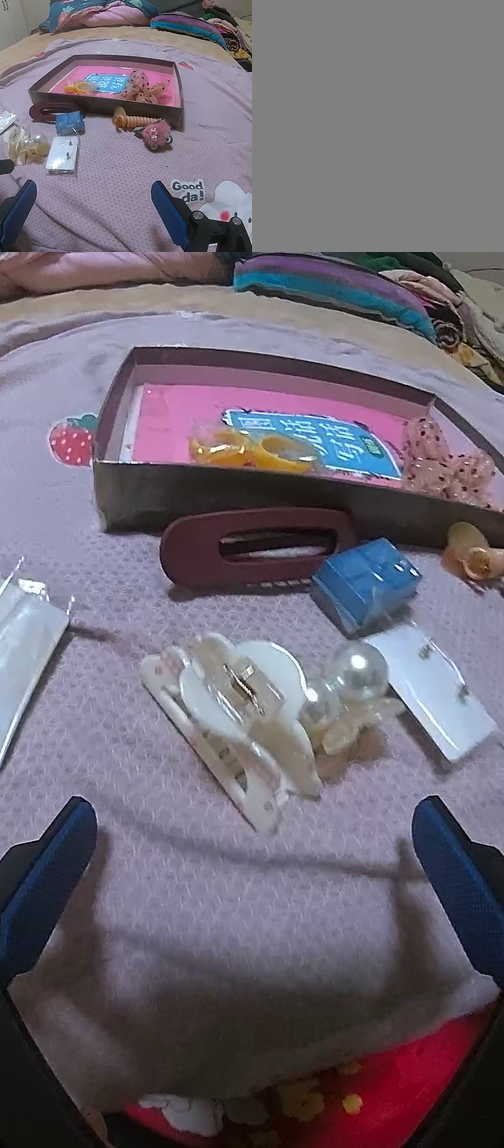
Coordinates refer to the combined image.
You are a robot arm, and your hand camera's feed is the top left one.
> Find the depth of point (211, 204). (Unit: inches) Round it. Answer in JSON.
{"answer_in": 6}
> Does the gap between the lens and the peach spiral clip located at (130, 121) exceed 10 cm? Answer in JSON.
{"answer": true}
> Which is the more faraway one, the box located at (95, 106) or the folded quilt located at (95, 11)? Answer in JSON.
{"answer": "folded quilt"}
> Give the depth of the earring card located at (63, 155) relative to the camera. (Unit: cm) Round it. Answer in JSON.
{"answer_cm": 20}
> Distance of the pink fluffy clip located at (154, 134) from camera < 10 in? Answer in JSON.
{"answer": true}
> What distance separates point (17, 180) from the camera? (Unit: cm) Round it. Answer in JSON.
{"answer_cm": 17}
